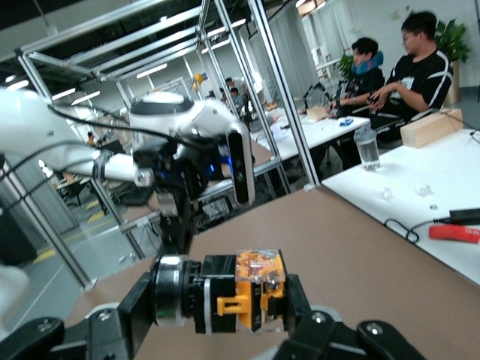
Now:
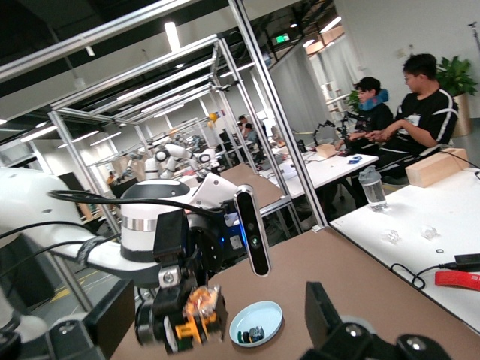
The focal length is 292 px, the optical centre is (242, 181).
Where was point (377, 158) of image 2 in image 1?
[369, 120]
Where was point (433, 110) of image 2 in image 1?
[429, 72]
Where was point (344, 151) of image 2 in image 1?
[335, 114]
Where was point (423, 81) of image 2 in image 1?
[421, 41]
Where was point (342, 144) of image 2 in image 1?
[333, 108]
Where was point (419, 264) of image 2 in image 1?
[413, 220]
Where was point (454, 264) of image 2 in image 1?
[448, 219]
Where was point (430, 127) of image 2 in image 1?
[423, 90]
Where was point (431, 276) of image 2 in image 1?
[425, 231]
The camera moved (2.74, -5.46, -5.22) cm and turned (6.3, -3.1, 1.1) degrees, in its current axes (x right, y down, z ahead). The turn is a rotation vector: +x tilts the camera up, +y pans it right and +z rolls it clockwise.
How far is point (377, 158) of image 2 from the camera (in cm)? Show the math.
In image 1: (369, 120)
Lens distortion: small
With the camera's turn undone = (369, 120) rotated by (-6.3, 3.1, -1.1) degrees = (385, 149)
Disparity in y = 149 - 158 = -9 px, too small to triangulate
Depth by eye: about 207.4 cm
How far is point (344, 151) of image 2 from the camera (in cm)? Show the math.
In image 1: (335, 114)
Lens distortion: small
With the camera's turn undone = (335, 114) rotated by (-6.3, 3.1, -1.1) degrees = (350, 144)
Disparity in y = 144 - 151 = -7 px, too small to triangulate
Depth by eye: about 257.9 cm
